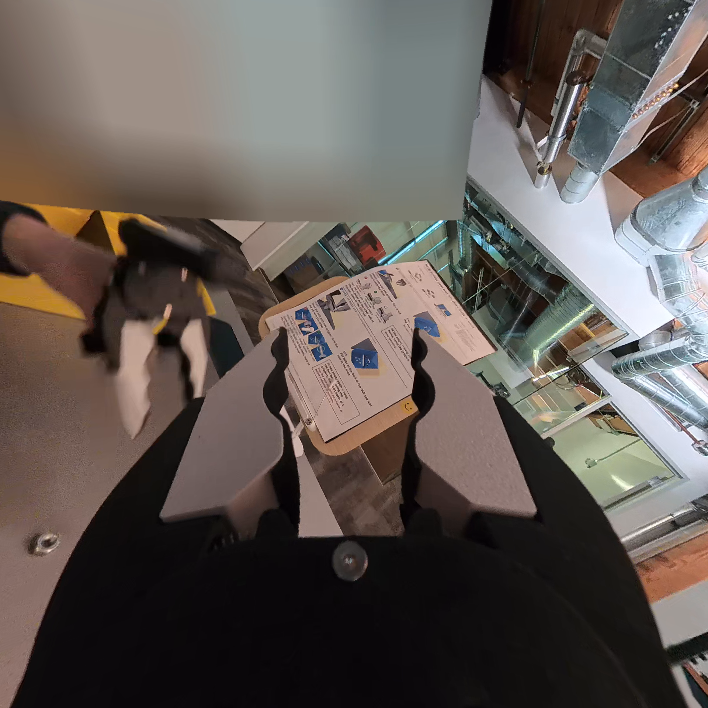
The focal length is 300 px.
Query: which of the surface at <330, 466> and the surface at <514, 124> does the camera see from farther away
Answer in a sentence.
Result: I'd go with the surface at <514, 124>.
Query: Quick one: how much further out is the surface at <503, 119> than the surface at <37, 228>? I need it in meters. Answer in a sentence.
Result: The surface at <503, 119> sits 2.60 m further back.
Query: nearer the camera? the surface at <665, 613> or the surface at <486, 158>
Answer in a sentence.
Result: The surface at <486, 158> is closer to the camera.
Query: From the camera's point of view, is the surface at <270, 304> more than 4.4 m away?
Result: no
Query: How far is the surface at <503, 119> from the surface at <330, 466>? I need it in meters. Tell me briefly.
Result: roughly 3.58 m
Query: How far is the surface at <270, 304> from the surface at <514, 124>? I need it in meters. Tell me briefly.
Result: About 3.01 m.
